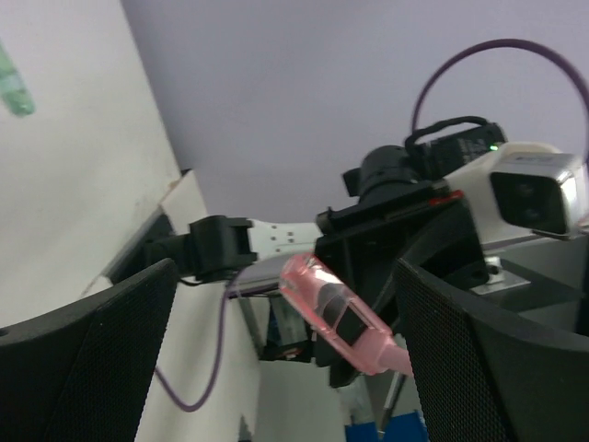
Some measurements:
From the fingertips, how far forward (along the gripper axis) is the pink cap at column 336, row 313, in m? ~0.011 m
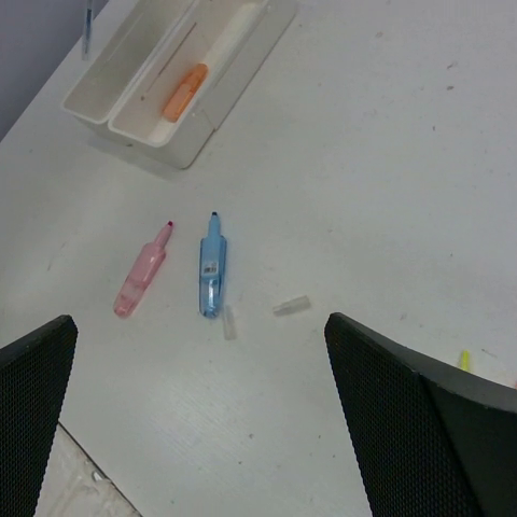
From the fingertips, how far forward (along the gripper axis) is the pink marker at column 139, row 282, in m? ~0.191 m
